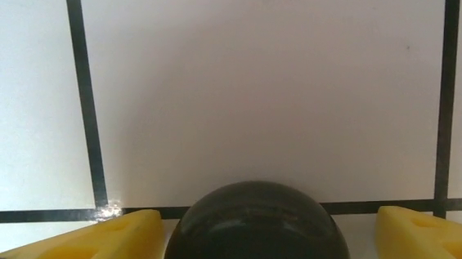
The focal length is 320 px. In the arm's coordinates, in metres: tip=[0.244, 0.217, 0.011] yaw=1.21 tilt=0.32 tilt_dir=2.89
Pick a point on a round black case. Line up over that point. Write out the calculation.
Round black case: at (257, 242)
Where the gripper would land: (268, 225)
Error right in the image ≈ -0.003 m
Error up in the image ≈ 0.004 m
Image right, in the arm's axes = (cos(yaw), sin(yaw)) = (cos(1.21), sin(1.21)) = (0.353, 0.936)
Image up, in the arm's axes = (-sin(yaw), cos(yaw)) = (-0.936, 0.353)
Move = error right × image right + error up × image up = -0.003 × (0.353, 0.936) + 0.004 × (-0.936, 0.353) = (-0.005, -0.001) m
Goal = tip + move = (0.244, 0.217) + (-0.005, -0.001) = (0.239, 0.216) m
Distance to move = √((-0.005)² + (-0.001)²) = 0.005 m
Lined up to begin with (within 0.02 m)? 0.005 < 0.02, so yes
